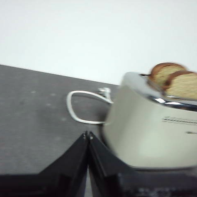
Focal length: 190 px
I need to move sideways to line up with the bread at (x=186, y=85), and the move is 19.8 centimetres to the right.
